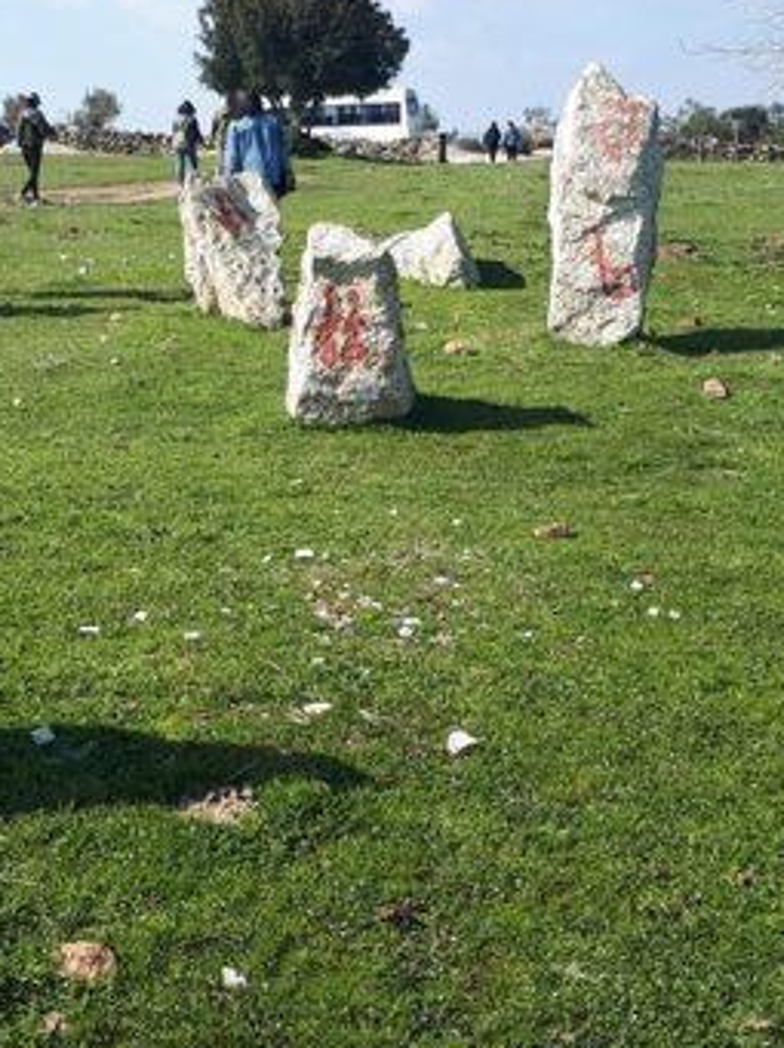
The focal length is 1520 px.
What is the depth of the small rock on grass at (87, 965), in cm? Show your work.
Edges: (57, 963), (117, 963)
Physical size ≈ 17.9 cm
Size in pixels = 117 − 57 = 60 px
Depth = focal length × physical size ÷ size in pixels = 1520 × 17.9 ÷ 60 = 453.5 cm
